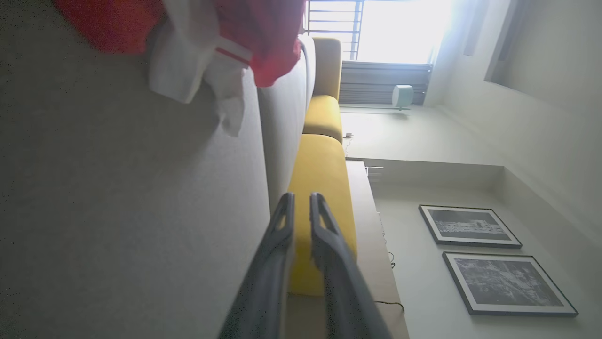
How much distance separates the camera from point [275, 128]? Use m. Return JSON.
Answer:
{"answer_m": 0.7}
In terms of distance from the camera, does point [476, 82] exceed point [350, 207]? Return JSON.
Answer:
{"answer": true}
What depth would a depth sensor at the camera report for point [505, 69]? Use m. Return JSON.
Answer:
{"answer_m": 2.3}
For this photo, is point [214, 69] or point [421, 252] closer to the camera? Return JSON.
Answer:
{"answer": "point [214, 69]"}
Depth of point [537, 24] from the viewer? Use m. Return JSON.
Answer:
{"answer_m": 2.0}
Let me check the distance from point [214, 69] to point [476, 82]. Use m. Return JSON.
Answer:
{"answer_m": 3.5}
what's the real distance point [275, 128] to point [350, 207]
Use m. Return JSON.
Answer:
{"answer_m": 0.6}
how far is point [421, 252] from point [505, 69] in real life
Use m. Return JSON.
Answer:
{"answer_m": 2.3}
